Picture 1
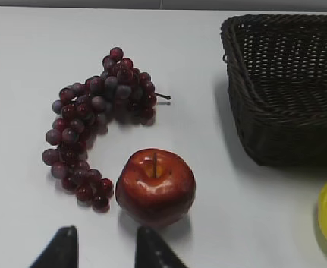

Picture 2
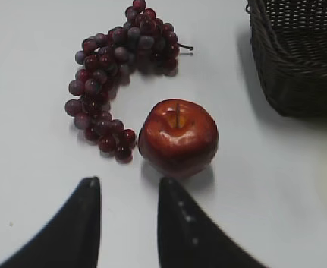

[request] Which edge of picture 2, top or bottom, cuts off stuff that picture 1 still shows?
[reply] top
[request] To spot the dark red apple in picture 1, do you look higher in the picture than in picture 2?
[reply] no
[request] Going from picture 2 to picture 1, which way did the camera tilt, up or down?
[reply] up
